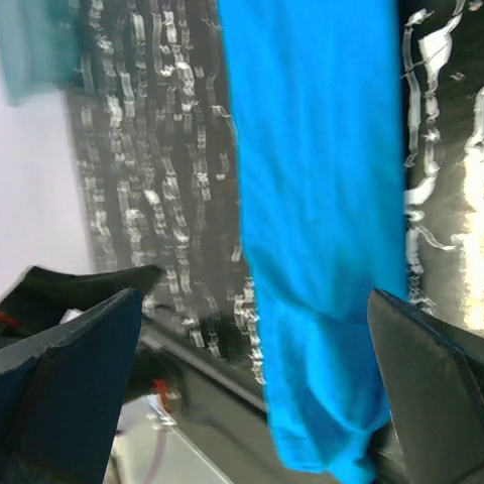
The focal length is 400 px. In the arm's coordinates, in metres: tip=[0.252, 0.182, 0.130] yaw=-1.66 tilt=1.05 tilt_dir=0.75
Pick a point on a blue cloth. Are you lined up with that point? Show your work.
Blue cloth: at (313, 66)
Spot straight below the gripper: (422, 247)
Gap right in the image: about -0.072 m
Gap up in the image: about 0.102 m
Image right, in the arm's axes = (cos(yaw), sin(yaw)) = (cos(-1.66), sin(-1.66)) = (-0.089, -0.996)
Image up, in the arm's axes = (-sin(yaw), cos(yaw)) = (0.996, -0.089)
Move = gap right * image right + gap up * image up = -0.072 * (-0.089, -0.996) + 0.102 * (0.996, -0.089) = (0.108, 0.063) m
New position = tip + move = (0.252, 0.182) + (0.108, 0.063) = (0.360, 0.245) m
Length of the move = sqrt(0.108^2 + 0.063^2) = 0.125 m
Lined up (within 0.02 m)? 0.125 >= 0.02, so no
